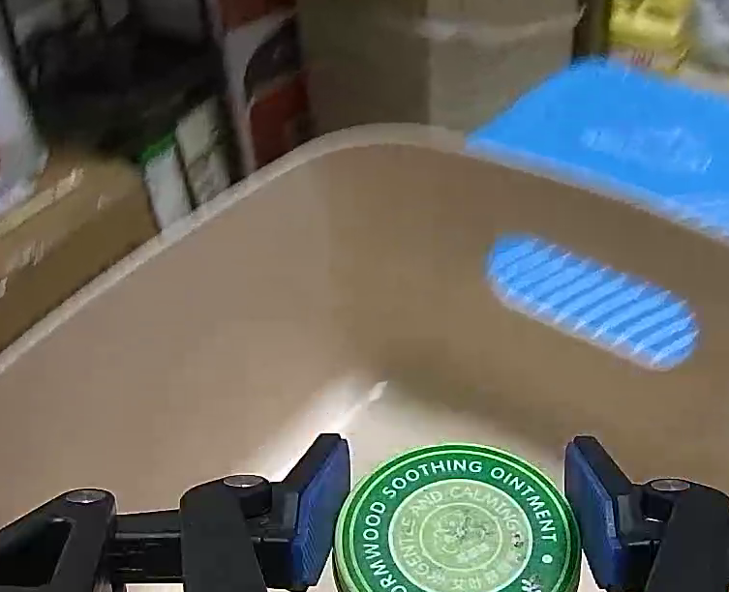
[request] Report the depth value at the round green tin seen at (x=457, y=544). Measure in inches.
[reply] about 4.6in
